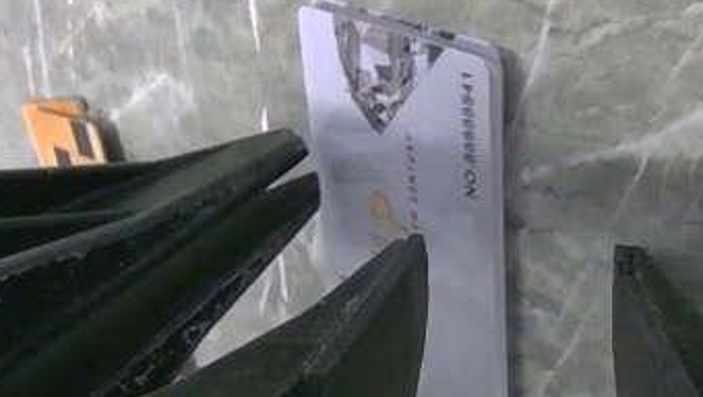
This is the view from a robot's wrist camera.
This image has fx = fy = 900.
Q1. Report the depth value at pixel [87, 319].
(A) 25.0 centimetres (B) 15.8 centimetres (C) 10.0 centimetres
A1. B

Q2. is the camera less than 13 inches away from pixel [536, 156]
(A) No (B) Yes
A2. B

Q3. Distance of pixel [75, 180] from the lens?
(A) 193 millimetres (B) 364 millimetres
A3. A

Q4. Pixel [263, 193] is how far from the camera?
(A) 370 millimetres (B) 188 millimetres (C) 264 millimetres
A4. B

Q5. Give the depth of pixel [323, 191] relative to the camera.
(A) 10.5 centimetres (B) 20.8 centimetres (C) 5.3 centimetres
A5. B

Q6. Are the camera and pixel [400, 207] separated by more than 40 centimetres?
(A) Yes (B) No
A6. B

